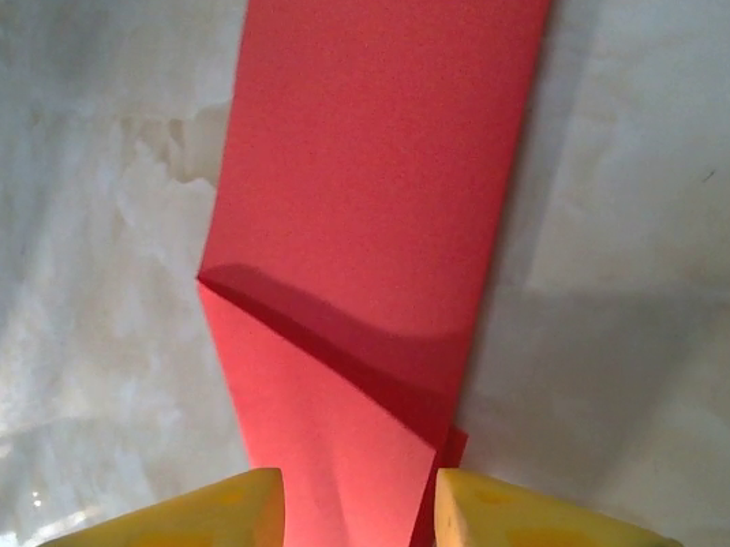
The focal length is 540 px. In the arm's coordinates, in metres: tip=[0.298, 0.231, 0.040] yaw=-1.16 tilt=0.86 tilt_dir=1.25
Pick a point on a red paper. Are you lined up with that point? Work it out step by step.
Red paper: pixel (382, 75)
Going straight down, the gripper lands at: (435, 470)
Gap right in the picture ≈ -0.013 m
Gap up in the picture ≈ 0.090 m
Picture right, in the arm's axes = (cos(yaw), sin(yaw)) = (cos(-1.16), sin(-1.16)) = (0.399, -0.917)
Picture up, in the arm's axes = (-sin(yaw), cos(yaw)) = (0.917, 0.399)
Move = gap right × picture right + gap up × picture up = -0.013 × (0.399, -0.917) + 0.090 × (0.917, 0.399) = (0.077, 0.048) m
Target = tip + move = (0.298, 0.231) + (0.077, 0.048) = (0.375, 0.279) m
Distance to move = √(0.077² + 0.048²) = 0.091 m
Lined up (within 0.02 m)? 0.091 ≥ 0.02, so no
